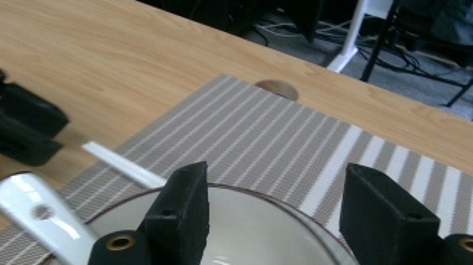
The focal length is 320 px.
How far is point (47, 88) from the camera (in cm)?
30.7
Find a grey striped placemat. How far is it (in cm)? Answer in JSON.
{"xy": [277, 150], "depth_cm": 27.4}
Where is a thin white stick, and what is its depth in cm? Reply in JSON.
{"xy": [125, 166], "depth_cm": 24.6}
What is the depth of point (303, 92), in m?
0.338
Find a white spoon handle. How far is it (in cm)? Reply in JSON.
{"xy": [25, 199], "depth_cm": 11.6}
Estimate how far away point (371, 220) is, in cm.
8.5
